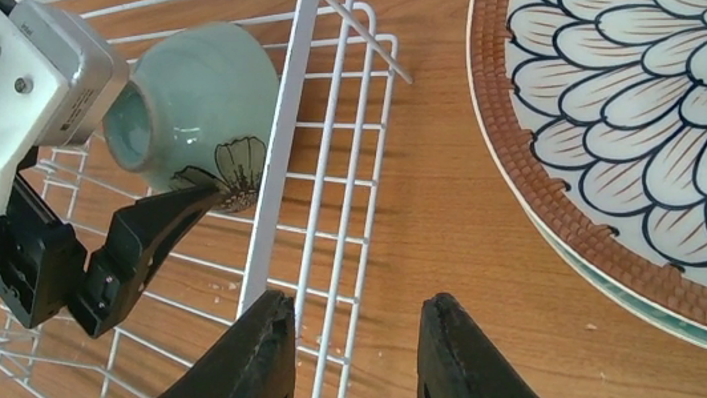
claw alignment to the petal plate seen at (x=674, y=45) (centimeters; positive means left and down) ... (-11, -2)
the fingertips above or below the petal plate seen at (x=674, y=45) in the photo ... below
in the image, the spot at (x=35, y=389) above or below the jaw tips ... below
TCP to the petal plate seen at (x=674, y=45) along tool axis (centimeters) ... 11
